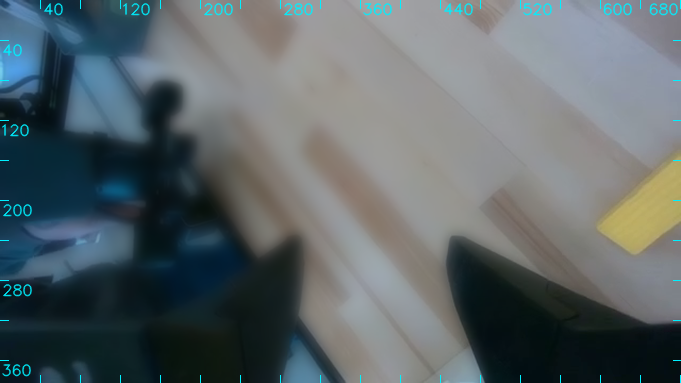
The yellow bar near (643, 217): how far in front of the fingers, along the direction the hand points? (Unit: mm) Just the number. 77
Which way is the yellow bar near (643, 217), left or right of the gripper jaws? right
